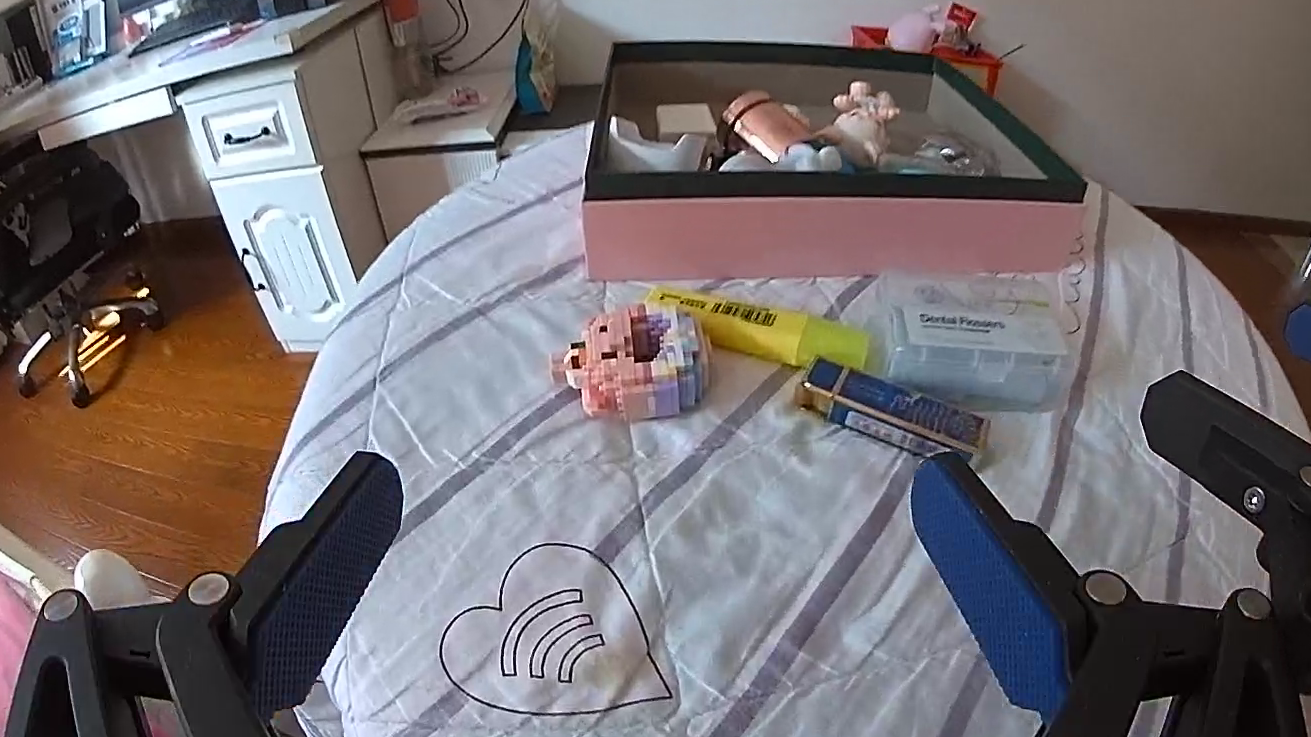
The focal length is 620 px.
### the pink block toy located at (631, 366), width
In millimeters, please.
63 millimeters

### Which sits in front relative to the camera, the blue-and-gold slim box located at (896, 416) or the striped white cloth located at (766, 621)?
The striped white cloth

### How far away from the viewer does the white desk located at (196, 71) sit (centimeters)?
87.0 centimeters

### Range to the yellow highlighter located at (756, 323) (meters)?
0.263 meters

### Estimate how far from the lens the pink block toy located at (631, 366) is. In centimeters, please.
23.4 centimeters

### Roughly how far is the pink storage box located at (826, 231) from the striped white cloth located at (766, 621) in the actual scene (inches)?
7.5 inches

